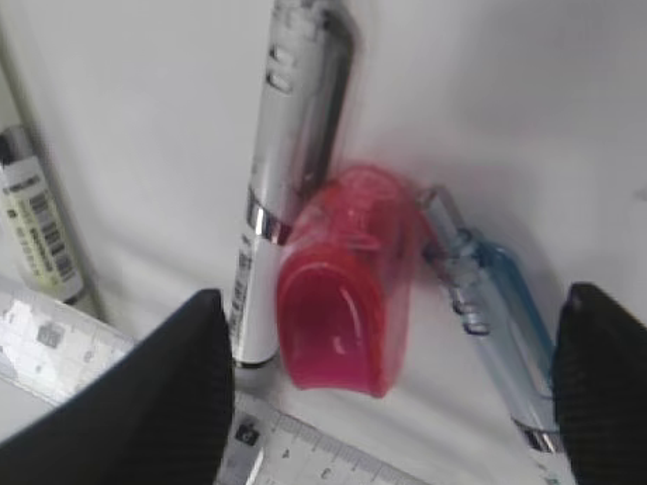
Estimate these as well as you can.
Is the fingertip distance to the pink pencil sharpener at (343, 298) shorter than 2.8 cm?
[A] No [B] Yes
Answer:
B
